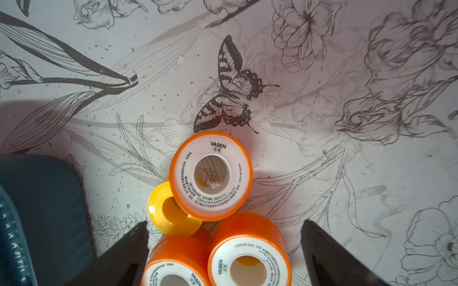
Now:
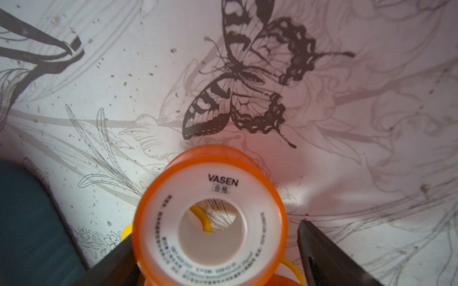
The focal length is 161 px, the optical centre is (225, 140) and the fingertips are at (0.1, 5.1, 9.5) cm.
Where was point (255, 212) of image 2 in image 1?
[235, 163]
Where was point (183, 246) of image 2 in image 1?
[196, 182]
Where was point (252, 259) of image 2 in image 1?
[235, 191]
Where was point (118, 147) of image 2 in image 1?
[148, 141]
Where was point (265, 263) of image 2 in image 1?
[242, 193]
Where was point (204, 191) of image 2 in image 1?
[208, 150]
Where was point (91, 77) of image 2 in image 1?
[139, 96]
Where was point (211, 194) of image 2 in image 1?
[212, 152]
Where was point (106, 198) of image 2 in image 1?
[131, 182]
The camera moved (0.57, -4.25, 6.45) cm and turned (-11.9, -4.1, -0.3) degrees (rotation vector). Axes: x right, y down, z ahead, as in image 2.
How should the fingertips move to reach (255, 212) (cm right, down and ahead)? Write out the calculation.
Same point in image 1: (235, 163)
Lens distortion: small
With the camera's turn undone = (235, 163) rotated by (11.9, 4.1, 0.3) degrees = (247, 130)
Shift in y = 130 - 212 = -82 px
Pixels from centre = 130 - 140 = -10 px
Depth = (focal length * move down - pixels from centre * move ahead) / shift = (161 * (-4.25) - (-10) * 6.45) / (-82) = (-684.25 - (-64.5)) / (-82) = -619.75 / (-82) = 7.6 cm
Right of the camera ~ 1.4 cm
Down from the camera ~ 3.2 cm
Offset = (right, down, depth) - fingertips = (1.4, 3.2, 7.6) - (0.1, 5.1, 9.5) = (1.3, -1.9, -1.9) cm
Between the fingers? no
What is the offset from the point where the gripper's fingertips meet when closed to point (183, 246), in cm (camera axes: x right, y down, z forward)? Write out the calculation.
Same point in image 1: (196, 182)
Lens distortion: small
With the camera's turn undone = (196, 182) rotated by (11.9, 4.1, 0.3) degrees = (208, 147)
Shift in y = 147 - 246 = -99 px
Pixels from centre = 147 - 140 = 7 px
Depth = (focal length * move down - pixels from centre * move ahead) / shift = (161 * (-4.25) - 7 * 6.45) / (-99) = (-684.25 - 45.15) / (-99) = -729.4 / (-99) = 7.4 cm
Right of the camera ~ -1.9 cm
Down from the camera ~ 4.5 cm
Offset = (right, down, depth) - fingertips = (-1.9, 4.5, 7.4) - (0.1, 5.1, 9.5) = (-2.0, -0.6, -2.1) cm
Between the fingers? maybe
